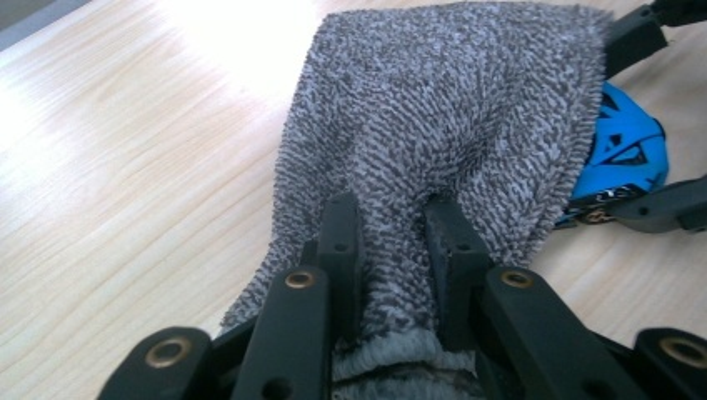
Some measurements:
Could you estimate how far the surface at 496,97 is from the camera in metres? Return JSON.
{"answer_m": 0.100}
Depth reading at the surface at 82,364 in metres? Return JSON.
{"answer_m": 0.152}
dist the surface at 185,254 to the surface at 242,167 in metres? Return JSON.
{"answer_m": 0.050}
